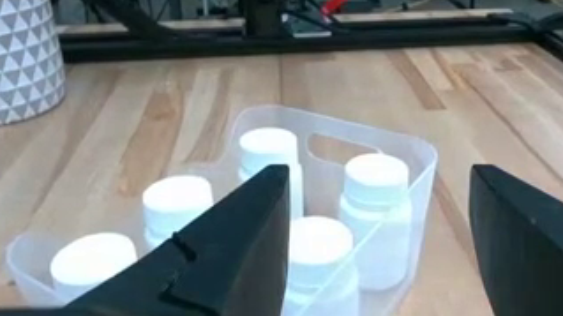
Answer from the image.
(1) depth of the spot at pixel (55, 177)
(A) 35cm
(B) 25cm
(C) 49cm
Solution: C
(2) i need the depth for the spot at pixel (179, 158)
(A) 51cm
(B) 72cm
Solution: A
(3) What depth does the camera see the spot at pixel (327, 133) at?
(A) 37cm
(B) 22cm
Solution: A
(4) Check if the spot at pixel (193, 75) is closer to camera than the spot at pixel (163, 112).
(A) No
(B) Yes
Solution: A
